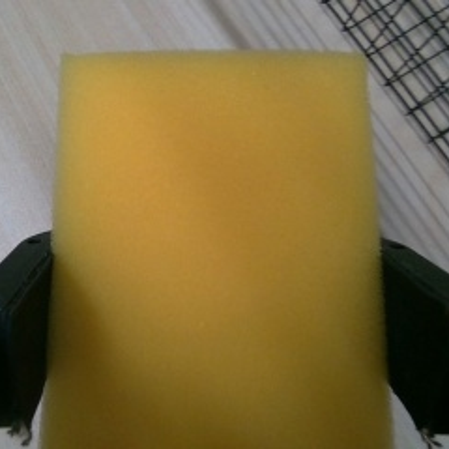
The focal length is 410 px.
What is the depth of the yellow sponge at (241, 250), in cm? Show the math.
True span ≈ 6.6 cm
Opposite edges: (55, 250), (376, 250)
Apparent span = 376 - 55 = 321 px
Depth = focal length × true span / apparent span = 410 × 6.6 / 321 = 8.4 cm
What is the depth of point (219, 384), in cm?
7.6
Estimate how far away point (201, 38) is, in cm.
15.4
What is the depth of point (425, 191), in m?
0.14
